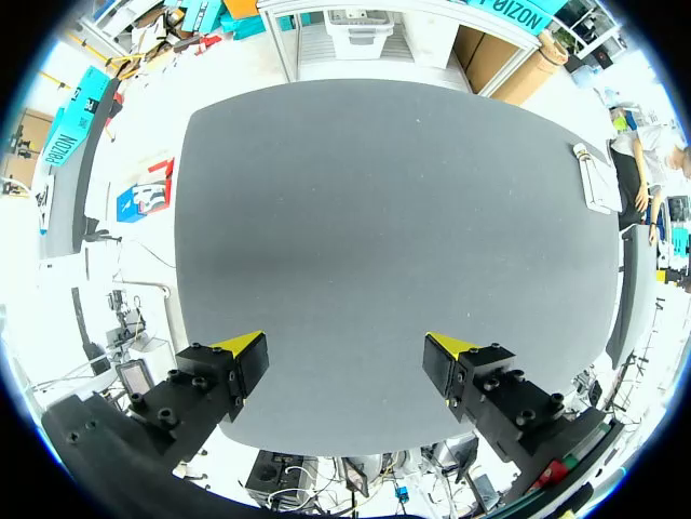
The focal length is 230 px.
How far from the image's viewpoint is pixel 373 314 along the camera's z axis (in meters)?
0.316

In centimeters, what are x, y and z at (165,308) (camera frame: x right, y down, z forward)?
(-113.1, 32.5, 108.5)

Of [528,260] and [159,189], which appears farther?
[159,189]

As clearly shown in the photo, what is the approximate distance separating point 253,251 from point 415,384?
1.083ft

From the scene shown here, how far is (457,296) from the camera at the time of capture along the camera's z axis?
0.316m

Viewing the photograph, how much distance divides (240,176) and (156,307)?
1355mm

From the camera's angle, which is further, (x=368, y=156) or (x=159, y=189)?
(x=159, y=189)

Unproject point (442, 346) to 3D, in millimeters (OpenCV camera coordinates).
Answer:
(43, 40, 90)

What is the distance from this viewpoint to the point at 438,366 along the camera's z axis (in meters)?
0.091

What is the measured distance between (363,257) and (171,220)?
53.24 inches

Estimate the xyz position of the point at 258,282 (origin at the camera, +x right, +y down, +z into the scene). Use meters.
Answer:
(-0.125, 0.037, 0.311)

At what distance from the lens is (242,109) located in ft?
0.980

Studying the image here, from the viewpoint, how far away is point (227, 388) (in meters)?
0.064

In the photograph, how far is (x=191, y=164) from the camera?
30.2cm

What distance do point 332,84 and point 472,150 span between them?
256 millimetres

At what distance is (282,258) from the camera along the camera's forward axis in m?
0.311

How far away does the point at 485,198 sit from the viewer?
0.309 meters

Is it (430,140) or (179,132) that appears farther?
(179,132)

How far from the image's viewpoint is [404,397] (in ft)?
1.066

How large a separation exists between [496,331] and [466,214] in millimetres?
209

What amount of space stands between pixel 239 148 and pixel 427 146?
291 mm
